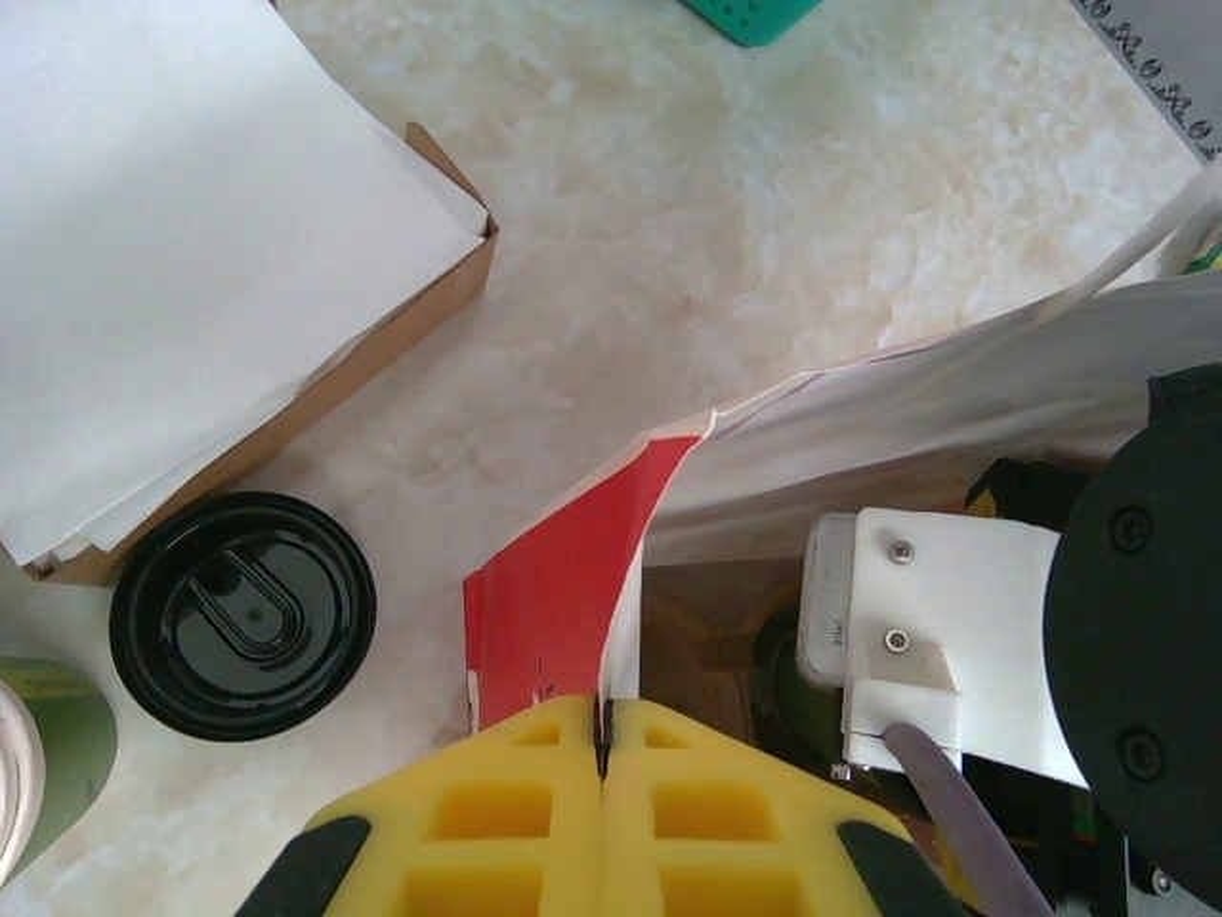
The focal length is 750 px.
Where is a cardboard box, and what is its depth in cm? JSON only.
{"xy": [434, 304], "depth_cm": 31.6}
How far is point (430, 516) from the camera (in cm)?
33.1
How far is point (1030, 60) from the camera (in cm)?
48.4
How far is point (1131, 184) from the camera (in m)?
0.485
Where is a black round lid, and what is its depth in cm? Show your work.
Pixel: (243, 597)
Opposite edges: (243, 493), (243, 738)
Size in the image = 738 − 493 = 245 px
True size ≈ 8.7 cm
Depth = focal length × true size ÷ size in the image = 750 × 8.7 ÷ 245 = 26.6 cm
